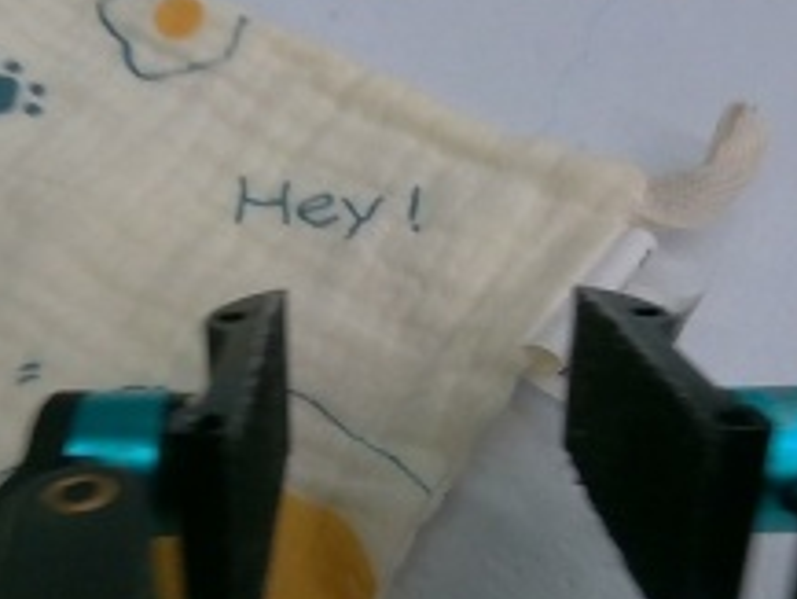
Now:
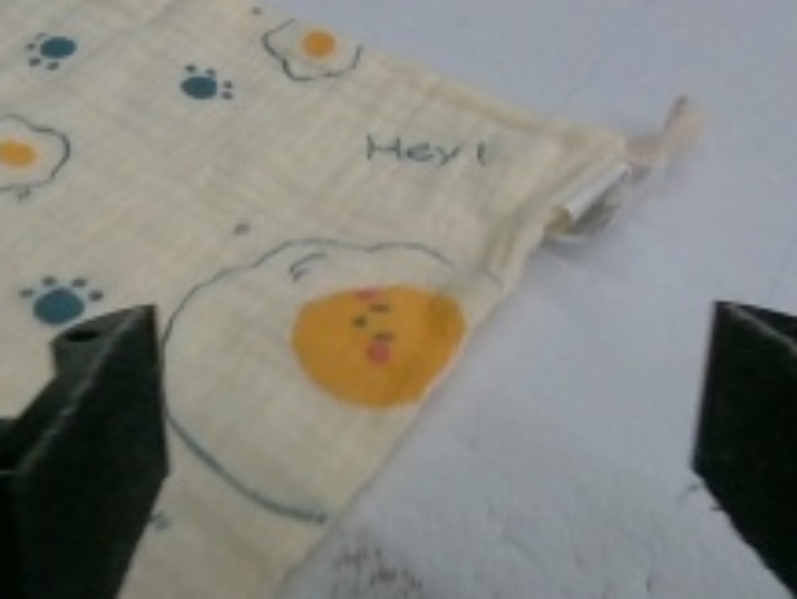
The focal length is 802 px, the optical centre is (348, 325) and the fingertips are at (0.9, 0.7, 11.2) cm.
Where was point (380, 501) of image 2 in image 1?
out of view
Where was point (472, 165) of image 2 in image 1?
[399, 232]
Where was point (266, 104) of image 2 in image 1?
[89, 123]
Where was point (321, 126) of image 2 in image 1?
[170, 163]
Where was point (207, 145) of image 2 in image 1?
out of view
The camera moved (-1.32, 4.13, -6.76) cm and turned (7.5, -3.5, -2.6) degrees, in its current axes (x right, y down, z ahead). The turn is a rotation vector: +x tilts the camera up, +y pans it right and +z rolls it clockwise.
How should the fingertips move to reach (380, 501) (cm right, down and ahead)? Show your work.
Match in image 1: out of view, so can't triangulate
Depth by eye ≈ 15.5 cm
Right of the camera = (x − centre x) × depth ÷ focal length = (380 − 348) × 15.5 ÷ 802 = 0.6 cm
Down from the camera = (y − centre y) × depth ÷ focal length = (501 − 325) × 15.5 ÷ 802 = 3.4 cm
Offset = (right, down, depth) − fingertips = (0.6, 3.4, 15.5) − (0.9, 0.7, 11.2) = (-0.3, 2.7, 4.3) cm
Would the fingertips close on that exact spot? no
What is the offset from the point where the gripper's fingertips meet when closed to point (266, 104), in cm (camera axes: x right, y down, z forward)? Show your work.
Match in image 1: (89, 123)
Lens distortion: small
With the camera's turn undone = (89, 123) rotated by (-7.5, 3.5, 2.6) degrees = (154, 224)
Parallax in y = 224 − 104 = 120 px
Pixels from centre = 224 − 325 = -101 px
Depth = (focal length × move down − pixels from centre × move ahead) ÷ parallax = (802 × 4.13 − (-101) × (-6.76)) ÷ 120 = (3312.26 − 682.76) ÷ 120 = 2629.5 ÷ 120 = 21.9 cm
Right of the camera = (x − centre x) × depth ÷ focal length = (266 − 348) × 21.9 ÷ 802 = -2.2 cm
Down from the camera = (y − centre y) × depth ÷ focal length = (104 − 325) × 21.9 ÷ 802 = -6.0 cm
Offset = (right, down, depth) − fingertips = (-2.2, -6.0, 21.9) − (0.9, 0.7, 11.2) = (-3.1, -6.7, 10.7) cm
Would the fingertips close on that exact spot? no
